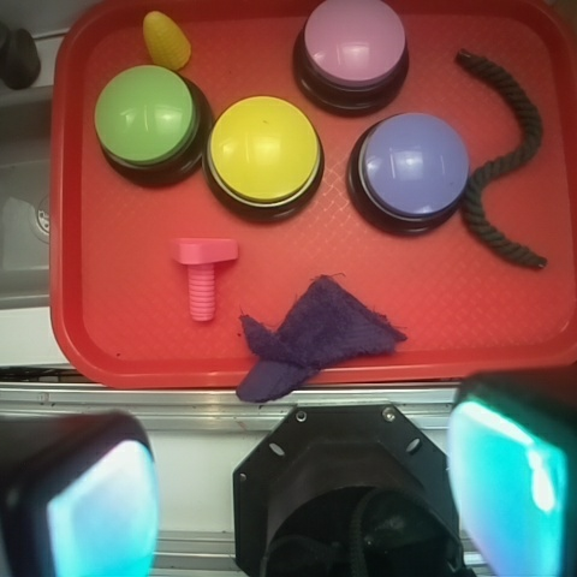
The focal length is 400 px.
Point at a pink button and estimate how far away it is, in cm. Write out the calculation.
Pixel: (354, 51)
Endpoints: (303, 44), (405, 44)
Apparent size = 405 - 303 = 102 px
True size ≈ 7.3 cm
Depth = focal length · true size / apparent size = 400 · 7.3 / 102 = 28.6 cm
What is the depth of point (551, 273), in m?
0.299
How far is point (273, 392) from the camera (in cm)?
26.5
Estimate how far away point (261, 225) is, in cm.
29.6
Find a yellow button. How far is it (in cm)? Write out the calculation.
Pixel: (263, 152)
Endpoints: (227, 110), (301, 198)
Apparent size = √((301 - 227)² + (198 - 110)²) = 115 px
True size ≈ 7.7 cm
Depth = focal length · true size / apparent size = 400 · 7.7 / 115 = 26.8 cm
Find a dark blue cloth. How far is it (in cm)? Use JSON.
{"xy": [316, 331], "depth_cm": 27.2}
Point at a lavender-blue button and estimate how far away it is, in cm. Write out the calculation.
Pixel: (411, 168)
Endpoints: (359, 152), (466, 181)
Apparent size = √((466 - 359)² + (181 - 152)²) = 111 px
True size ≈ 7.6 cm
Depth = focal length · true size / apparent size = 400 · 7.6 / 111 = 27.4 cm
